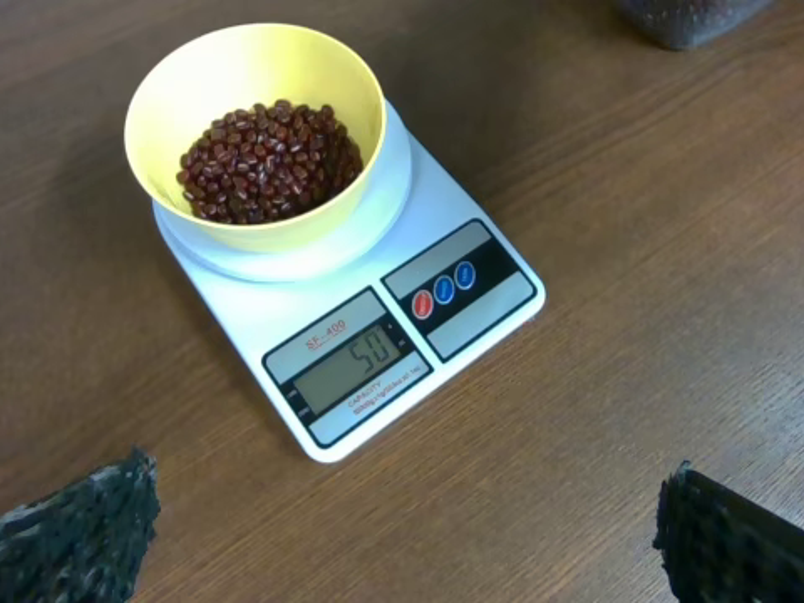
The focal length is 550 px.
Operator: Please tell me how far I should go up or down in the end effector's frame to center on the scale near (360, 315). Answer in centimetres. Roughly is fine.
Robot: The gripper's vertical error to the scale near (360, 315), expressed in its own frame, is 6 centimeters down.
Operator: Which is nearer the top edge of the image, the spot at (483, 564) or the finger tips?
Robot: The finger tips are closer to the top edge than the spot at (483, 564).
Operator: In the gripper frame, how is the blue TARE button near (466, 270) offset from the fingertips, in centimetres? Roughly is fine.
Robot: It's 3 centimeters right, 4 centimeters down and 20 centimeters forward.
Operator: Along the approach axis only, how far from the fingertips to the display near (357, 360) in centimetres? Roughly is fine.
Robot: That'd be 16 centimeters.
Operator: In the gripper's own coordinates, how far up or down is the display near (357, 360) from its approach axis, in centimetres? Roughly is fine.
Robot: The up/down move of the end effector in its own frame that lines it up with the display near (357, 360) is 8 centimeters down.
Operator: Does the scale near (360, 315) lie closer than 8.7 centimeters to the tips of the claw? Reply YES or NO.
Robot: NO
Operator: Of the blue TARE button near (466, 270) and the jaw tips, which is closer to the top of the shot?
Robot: The blue TARE button near (466, 270) is closer to the top edge than the jaw tips.
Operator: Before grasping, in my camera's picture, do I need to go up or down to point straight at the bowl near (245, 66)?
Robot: Up from the camera's view.
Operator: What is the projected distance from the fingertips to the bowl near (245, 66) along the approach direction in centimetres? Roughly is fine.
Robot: 24 centimeters in the pointing direction.
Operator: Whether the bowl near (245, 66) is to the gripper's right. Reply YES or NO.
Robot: NO
